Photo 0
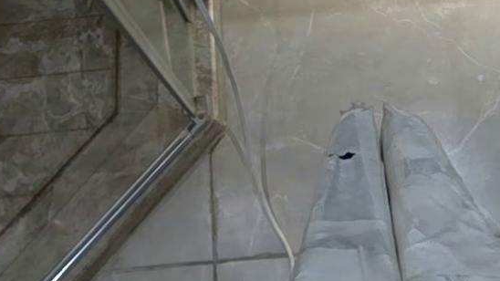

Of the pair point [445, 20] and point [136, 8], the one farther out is point [445, 20].
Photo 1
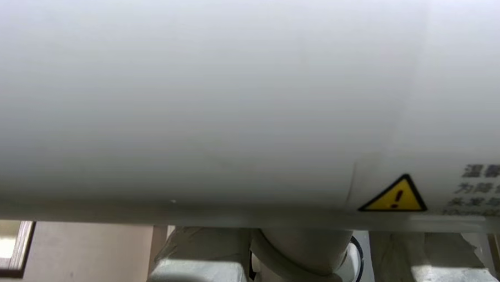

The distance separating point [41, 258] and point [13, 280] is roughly 0.058 m.
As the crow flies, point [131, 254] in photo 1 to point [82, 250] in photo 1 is 0.106 m.
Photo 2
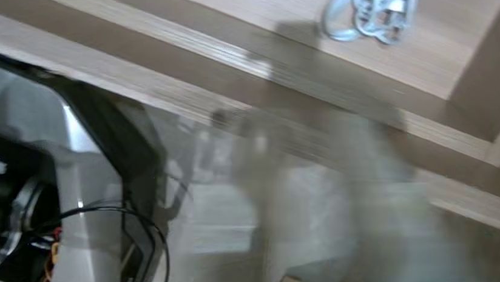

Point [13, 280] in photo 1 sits 0.721 m from the camera.
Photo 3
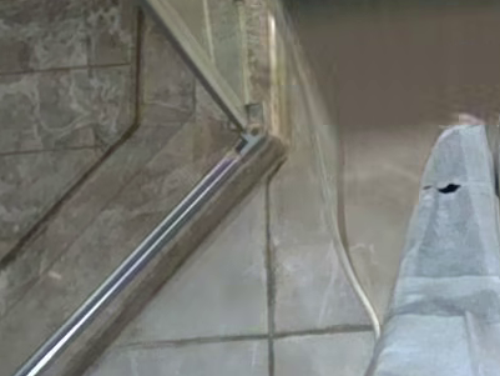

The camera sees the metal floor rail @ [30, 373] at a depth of 0.712 m.
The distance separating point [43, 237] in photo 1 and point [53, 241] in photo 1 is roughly 0.020 m.
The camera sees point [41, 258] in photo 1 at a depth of 0.755 m.
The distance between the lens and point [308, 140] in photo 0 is 0.767 m.
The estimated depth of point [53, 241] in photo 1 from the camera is 0.775 m.
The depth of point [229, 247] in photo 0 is 0.737 m.
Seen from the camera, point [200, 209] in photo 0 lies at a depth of 0.756 m.
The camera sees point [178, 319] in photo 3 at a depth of 0.739 m.
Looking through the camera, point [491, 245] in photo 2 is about 0.472 m away.
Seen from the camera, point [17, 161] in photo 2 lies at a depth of 0.544 m.
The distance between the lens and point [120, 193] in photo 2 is 0.561 m.
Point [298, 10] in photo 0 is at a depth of 0.820 m.
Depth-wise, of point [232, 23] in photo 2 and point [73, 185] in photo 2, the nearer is point [232, 23] in photo 2.
